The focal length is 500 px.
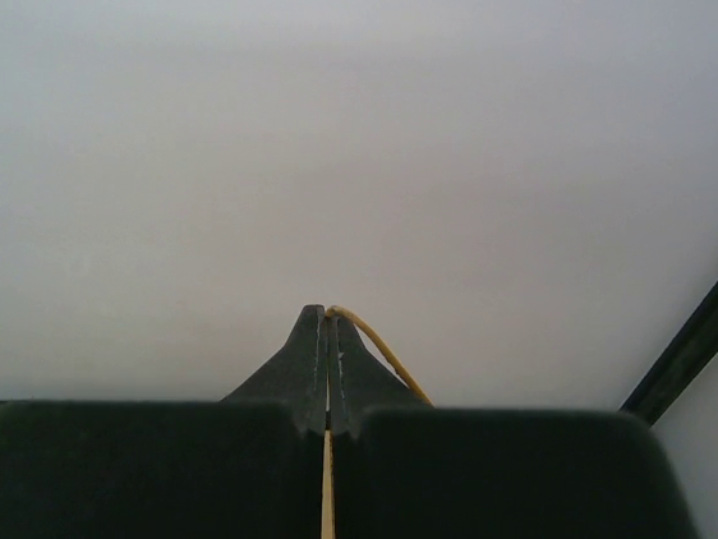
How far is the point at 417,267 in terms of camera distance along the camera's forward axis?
504 millimetres

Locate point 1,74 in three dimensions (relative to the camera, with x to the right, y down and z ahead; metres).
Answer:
(-0.270, -0.147, 0.363)

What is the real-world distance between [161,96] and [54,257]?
22.5 centimetres

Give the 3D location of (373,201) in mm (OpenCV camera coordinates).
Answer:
(13, -61, 447)

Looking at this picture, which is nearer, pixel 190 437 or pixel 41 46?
pixel 190 437

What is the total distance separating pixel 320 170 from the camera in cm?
42.5

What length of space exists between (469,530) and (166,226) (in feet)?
1.563

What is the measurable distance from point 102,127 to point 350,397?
397mm

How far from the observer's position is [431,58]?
36.2 cm

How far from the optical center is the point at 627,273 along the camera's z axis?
1.685 feet

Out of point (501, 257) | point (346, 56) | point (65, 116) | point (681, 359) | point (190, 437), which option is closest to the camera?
point (190, 437)

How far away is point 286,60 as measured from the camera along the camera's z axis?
0.361m

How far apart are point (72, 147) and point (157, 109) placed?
0.087 m

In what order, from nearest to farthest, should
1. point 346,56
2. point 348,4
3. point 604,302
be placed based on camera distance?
point 348,4, point 346,56, point 604,302

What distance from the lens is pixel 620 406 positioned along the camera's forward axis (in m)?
0.687

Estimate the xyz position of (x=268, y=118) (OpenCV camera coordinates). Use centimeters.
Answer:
(-7.1, -12.0, 39.1)

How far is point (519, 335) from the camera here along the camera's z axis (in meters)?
0.580

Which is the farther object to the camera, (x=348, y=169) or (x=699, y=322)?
(x=699, y=322)

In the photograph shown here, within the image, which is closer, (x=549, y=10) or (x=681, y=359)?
(x=549, y=10)

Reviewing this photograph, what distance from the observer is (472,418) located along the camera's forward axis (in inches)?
1.32

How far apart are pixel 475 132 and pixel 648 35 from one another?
5.25 inches

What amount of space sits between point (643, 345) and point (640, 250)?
6.36 inches

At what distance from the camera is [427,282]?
1.703 ft
